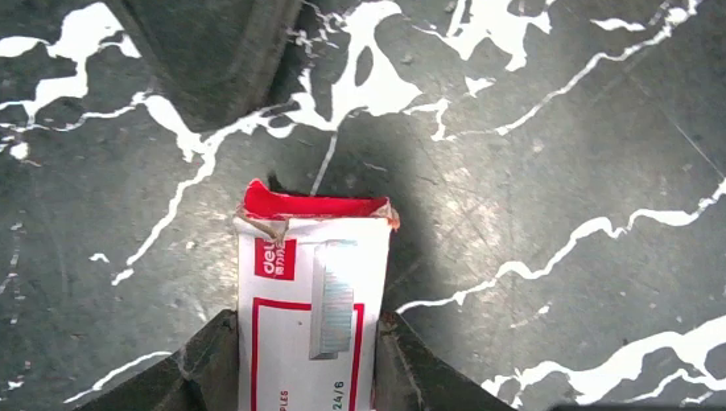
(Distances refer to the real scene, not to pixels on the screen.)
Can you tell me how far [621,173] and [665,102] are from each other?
0.066 ft

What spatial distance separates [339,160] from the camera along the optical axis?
0.151 m

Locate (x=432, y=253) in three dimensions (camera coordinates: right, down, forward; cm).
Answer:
(1.8, 1.3, 15.2)

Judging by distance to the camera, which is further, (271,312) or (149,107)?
(149,107)

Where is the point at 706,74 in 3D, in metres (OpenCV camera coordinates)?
(0.085, -0.032, 0.148)

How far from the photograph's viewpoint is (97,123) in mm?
150

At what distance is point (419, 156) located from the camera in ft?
0.493

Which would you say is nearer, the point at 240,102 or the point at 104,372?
the point at 240,102

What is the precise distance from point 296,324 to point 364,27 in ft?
0.249

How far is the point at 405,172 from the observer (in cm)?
15.1

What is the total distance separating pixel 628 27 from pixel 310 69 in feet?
0.260

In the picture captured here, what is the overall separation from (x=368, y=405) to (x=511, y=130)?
7.8cm

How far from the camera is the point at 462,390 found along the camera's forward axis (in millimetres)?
89

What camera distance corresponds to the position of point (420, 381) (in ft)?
0.303

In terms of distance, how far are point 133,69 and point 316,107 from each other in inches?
1.91

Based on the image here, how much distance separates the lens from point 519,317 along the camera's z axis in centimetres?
15.3

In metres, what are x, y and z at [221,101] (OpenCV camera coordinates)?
(-0.029, -0.021, 0.117)

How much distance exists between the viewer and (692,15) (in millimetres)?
147

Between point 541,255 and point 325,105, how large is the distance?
0.069 meters

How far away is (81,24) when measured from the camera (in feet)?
0.488
